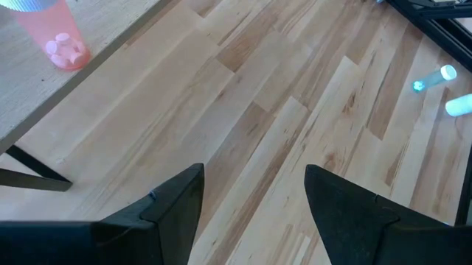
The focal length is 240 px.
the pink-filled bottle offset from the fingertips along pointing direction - 2.7 centimeters
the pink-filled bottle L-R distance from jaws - left 10.2 centimeters
